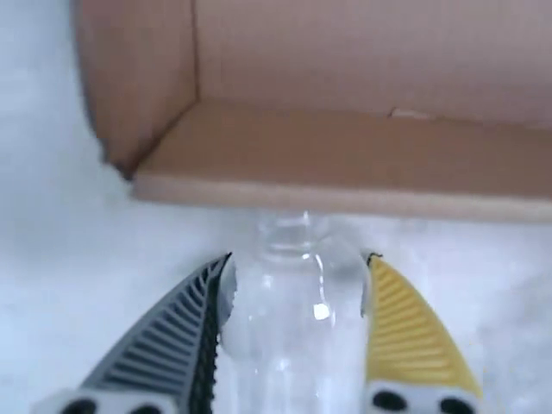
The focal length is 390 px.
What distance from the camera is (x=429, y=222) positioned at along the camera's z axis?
11.9 centimetres

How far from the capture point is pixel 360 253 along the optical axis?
0.398ft

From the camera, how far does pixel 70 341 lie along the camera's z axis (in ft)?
0.449

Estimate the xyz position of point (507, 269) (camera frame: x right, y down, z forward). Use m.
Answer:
(0.074, 0.019, 0.125)

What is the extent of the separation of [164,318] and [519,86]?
10.9 centimetres

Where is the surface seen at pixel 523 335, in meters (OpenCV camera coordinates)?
(0.085, 0.044, 0.135)

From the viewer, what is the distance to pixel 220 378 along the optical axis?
0.139m

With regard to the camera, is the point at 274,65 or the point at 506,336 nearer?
the point at 274,65

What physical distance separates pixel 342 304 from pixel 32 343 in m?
0.109

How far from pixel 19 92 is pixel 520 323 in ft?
0.558

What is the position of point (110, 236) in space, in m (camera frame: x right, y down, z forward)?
(-0.051, 0.009, 0.121)

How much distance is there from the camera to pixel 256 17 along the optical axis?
0.095 meters

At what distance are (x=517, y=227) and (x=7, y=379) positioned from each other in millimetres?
185

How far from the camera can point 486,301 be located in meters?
0.130

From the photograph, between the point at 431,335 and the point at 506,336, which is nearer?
the point at 431,335

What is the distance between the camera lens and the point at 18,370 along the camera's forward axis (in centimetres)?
14.2

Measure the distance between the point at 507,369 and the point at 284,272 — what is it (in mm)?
92

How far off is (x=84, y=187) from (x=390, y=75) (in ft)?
0.300

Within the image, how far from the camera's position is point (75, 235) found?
4.75 inches

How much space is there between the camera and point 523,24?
0.096 meters

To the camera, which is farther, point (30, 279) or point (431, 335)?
point (30, 279)
